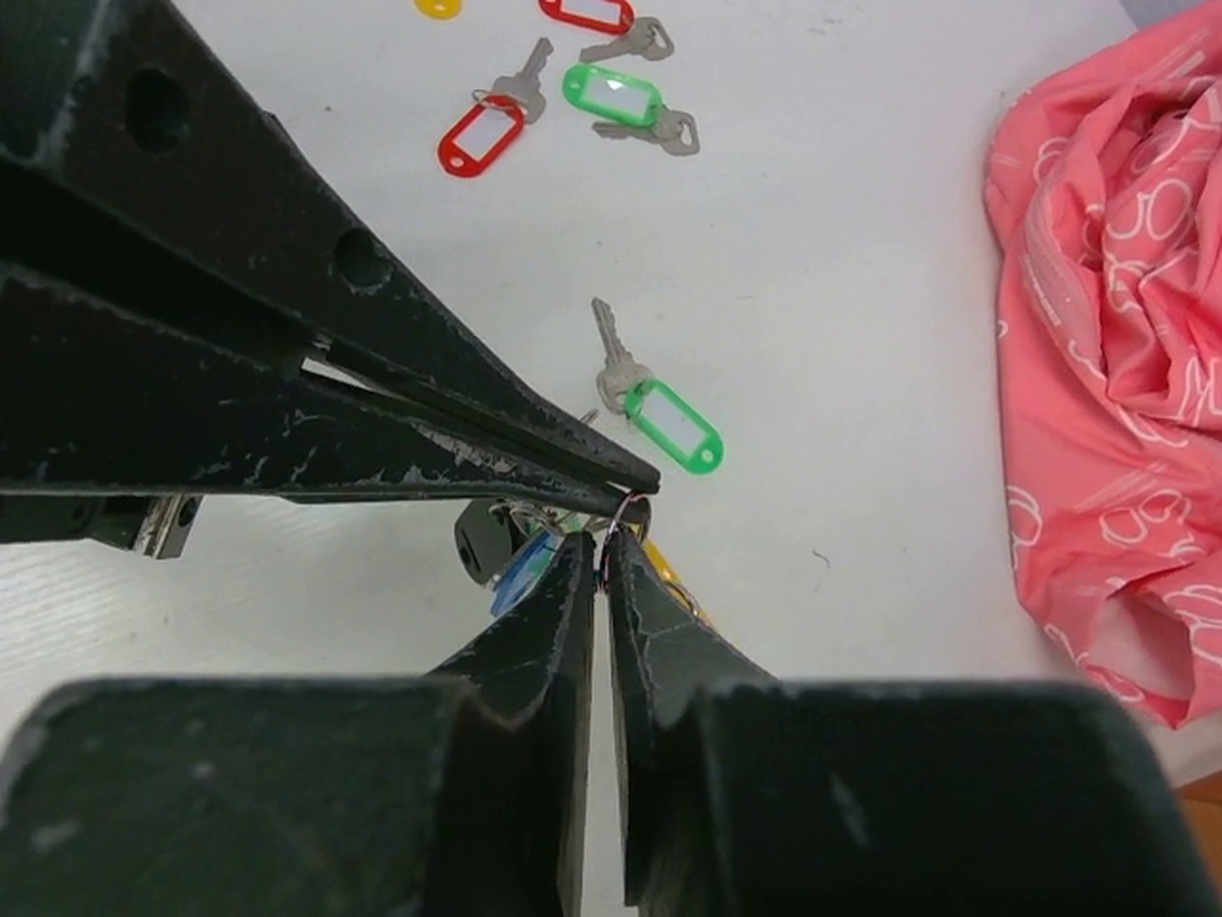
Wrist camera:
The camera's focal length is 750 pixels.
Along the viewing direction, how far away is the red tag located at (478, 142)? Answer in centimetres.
That's 32.7 centimetres.
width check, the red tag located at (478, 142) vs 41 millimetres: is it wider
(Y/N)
N
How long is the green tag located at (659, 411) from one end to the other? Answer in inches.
It measures roughly 1.8 inches.
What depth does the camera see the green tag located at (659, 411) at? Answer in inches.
Looks like 12.2 inches.
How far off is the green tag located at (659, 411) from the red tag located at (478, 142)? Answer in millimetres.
Estimated: 144 millimetres.
